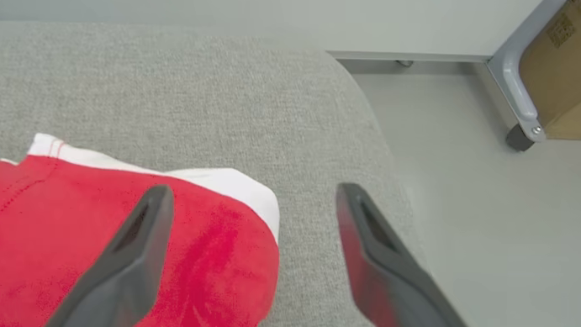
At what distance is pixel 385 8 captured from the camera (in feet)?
2.116

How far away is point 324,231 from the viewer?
0.224 m

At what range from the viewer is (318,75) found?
0.289 meters

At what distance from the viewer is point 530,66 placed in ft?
2.653

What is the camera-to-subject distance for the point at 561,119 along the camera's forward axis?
0.768 m

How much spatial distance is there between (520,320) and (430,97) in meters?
0.406

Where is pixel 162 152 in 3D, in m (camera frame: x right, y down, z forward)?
(-0.069, -0.006, 0.219)

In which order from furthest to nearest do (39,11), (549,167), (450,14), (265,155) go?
1. (549,167)
2. (450,14)
3. (39,11)
4. (265,155)

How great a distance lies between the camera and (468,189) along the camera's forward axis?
723 millimetres

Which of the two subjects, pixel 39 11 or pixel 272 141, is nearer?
pixel 272 141

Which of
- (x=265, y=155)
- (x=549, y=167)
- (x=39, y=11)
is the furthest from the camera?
(x=549, y=167)

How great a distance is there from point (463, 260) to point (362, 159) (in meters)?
0.468

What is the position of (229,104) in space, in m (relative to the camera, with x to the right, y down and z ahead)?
(-0.037, -0.036, 0.250)

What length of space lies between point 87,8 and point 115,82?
376 mm

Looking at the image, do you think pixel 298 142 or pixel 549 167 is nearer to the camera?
pixel 298 142

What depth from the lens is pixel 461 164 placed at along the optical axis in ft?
2.459

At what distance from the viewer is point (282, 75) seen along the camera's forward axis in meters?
0.278

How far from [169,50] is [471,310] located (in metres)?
0.556

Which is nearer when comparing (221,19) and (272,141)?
(272,141)

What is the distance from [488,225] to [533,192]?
0.124m

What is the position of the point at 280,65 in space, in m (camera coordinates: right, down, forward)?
(-0.007, -0.066, 0.283)

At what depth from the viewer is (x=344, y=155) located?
25.7cm

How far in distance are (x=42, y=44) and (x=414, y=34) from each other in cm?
60.6
